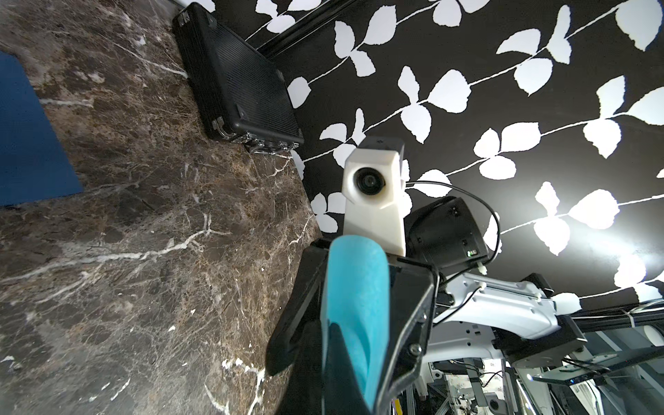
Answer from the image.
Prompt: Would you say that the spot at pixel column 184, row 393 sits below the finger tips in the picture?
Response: Yes.

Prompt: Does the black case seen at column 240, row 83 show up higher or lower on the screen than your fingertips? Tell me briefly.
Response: In the photo, the black case seen at column 240, row 83 appears higher than the fingertips.

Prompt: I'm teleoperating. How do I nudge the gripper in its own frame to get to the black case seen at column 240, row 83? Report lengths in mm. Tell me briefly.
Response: Should be 156 millimetres left, 77 millimetres up and 411 millimetres forward.

